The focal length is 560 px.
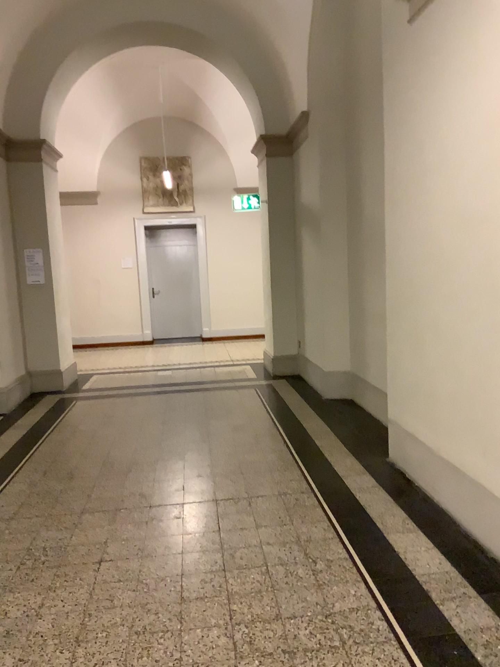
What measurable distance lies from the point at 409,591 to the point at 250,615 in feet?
2.22

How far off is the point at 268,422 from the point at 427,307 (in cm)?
209

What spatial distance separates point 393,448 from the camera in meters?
3.82

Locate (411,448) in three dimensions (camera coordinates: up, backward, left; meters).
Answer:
(-0.80, -3.62, -1.06)

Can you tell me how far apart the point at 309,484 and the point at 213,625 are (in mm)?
1438

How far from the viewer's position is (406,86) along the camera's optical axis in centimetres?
339

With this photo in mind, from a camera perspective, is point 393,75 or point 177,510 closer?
point 177,510

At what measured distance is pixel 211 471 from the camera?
380 cm

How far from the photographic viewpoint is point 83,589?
2467 mm

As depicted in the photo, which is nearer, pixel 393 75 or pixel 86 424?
pixel 393 75

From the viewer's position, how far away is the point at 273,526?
2.98m

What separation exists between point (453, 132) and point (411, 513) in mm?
2021

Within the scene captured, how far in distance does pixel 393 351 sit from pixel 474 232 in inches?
52.3

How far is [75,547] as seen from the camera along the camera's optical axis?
2.84 meters

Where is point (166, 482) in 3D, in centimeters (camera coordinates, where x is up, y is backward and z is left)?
(-102, -364, 54)

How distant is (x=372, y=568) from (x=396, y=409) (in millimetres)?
1514

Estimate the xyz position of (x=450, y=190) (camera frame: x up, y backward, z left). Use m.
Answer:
(0.70, -2.87, -1.04)

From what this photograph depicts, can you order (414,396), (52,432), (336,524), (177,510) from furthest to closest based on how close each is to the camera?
(52,432) > (414,396) > (177,510) > (336,524)

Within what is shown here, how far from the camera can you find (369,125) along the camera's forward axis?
474 centimetres

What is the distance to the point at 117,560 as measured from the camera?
2.69m

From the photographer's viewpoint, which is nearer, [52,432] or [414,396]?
[414,396]

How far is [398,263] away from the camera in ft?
12.0

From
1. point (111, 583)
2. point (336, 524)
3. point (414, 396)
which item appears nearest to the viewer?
point (111, 583)
